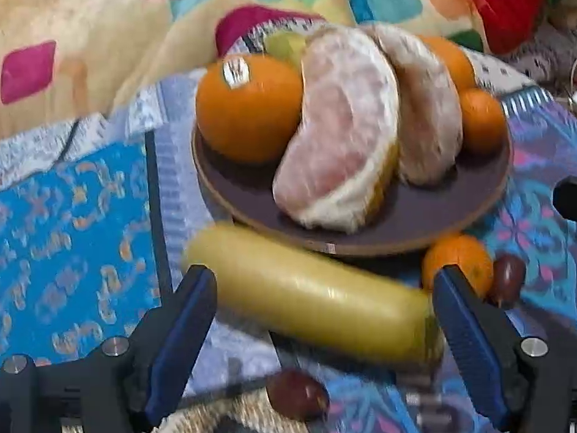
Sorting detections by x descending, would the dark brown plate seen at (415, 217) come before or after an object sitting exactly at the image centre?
before
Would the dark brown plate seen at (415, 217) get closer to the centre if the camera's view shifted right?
yes
